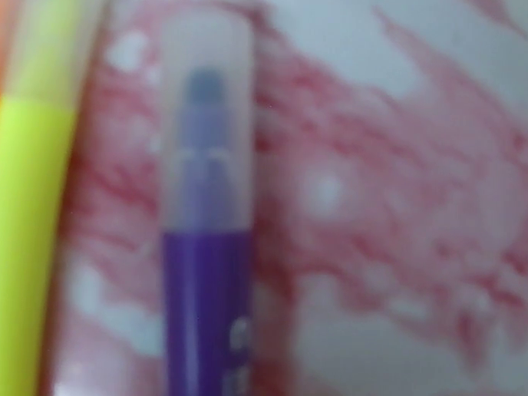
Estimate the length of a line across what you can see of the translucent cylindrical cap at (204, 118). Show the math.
True size ≈ 1.4 cm
Endpoints: (162, 118), (252, 118)
Size in the image = 252 - 162 = 90 px
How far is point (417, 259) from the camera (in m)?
0.090
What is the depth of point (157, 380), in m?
0.096
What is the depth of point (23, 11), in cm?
8.9
